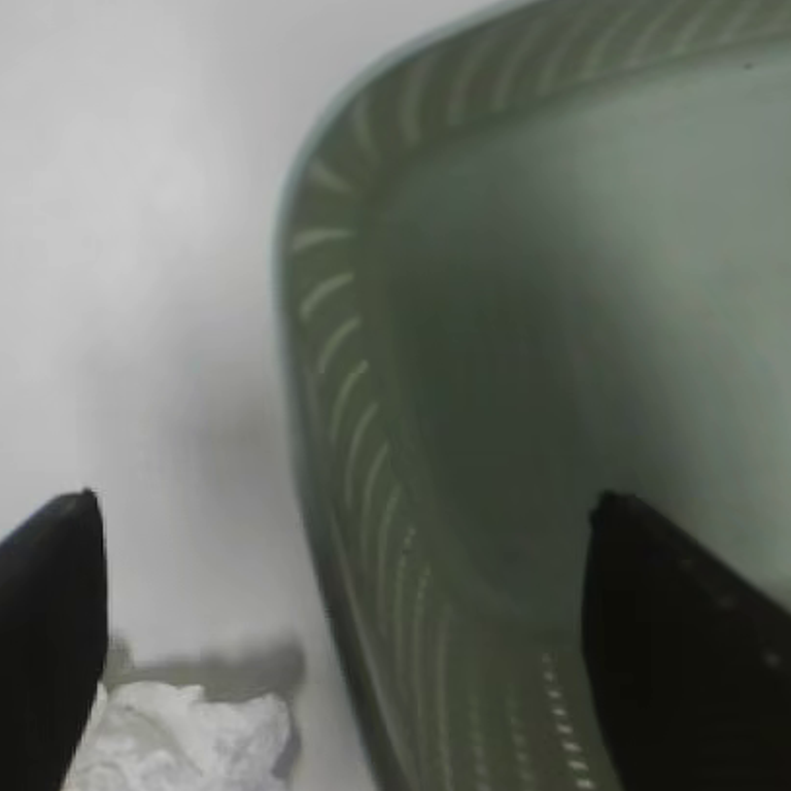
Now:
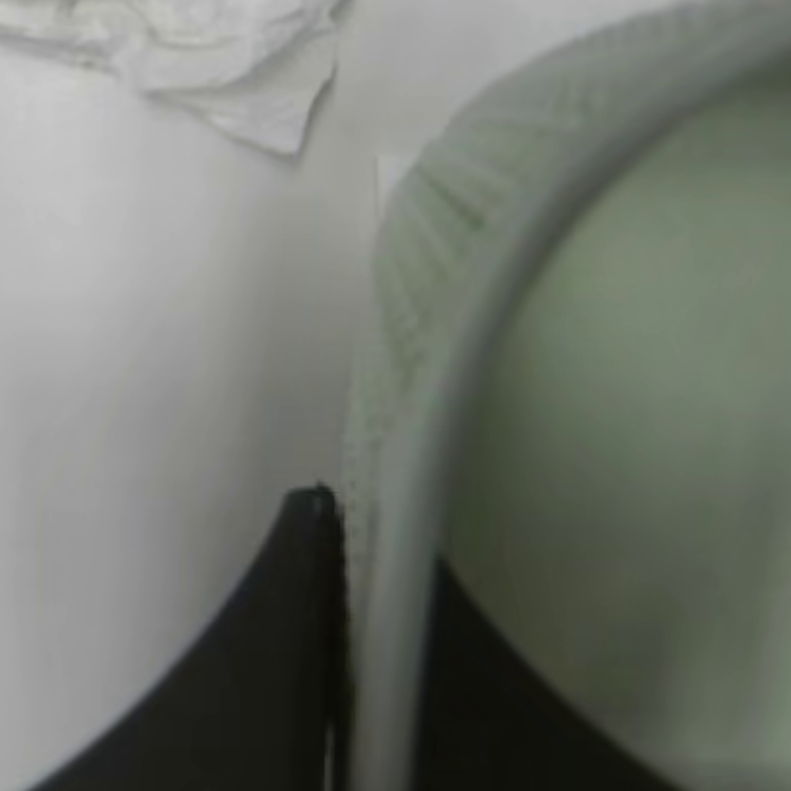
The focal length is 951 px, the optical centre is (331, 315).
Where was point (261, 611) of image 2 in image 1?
on the gripper
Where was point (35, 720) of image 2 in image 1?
out of view
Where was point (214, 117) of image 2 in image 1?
out of view
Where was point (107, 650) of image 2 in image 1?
out of view
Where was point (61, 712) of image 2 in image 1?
out of view
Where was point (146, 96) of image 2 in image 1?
out of view
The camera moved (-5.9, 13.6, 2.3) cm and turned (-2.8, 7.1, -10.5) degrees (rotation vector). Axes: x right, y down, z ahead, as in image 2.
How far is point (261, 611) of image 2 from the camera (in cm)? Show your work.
Match in image 1: it moves with the camera, so can't triangulate
Depth ≈ 8.8 cm
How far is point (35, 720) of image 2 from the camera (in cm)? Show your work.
Match in image 1: out of view, so can't triangulate
Depth ≈ 21.6 cm
